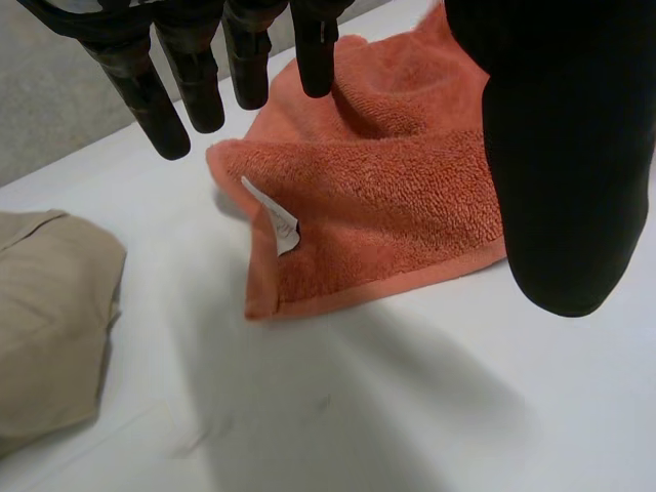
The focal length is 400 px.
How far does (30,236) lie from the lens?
0.905 feet

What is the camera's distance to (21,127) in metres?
0.525

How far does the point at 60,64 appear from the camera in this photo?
0.512m

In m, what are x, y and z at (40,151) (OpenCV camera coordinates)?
(-0.397, -0.135, 0.548)

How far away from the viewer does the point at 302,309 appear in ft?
0.699

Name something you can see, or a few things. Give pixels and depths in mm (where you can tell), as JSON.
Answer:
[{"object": "towel", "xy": [379, 196]}, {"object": "white label", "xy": [279, 219], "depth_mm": 248}]

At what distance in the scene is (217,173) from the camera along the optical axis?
0.873 ft

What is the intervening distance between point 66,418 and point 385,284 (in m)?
0.173

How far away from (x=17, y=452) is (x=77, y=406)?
0.030 meters

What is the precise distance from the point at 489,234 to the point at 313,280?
9.5 cm

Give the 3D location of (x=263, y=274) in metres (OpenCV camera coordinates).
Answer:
(-0.037, 0.014, 0.229)

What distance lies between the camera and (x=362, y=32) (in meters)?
0.619

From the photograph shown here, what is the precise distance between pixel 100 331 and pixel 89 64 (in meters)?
0.456

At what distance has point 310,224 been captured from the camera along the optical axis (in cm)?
24.7

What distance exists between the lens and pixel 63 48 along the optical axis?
0.506m

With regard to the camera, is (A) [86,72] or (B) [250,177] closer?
(B) [250,177]
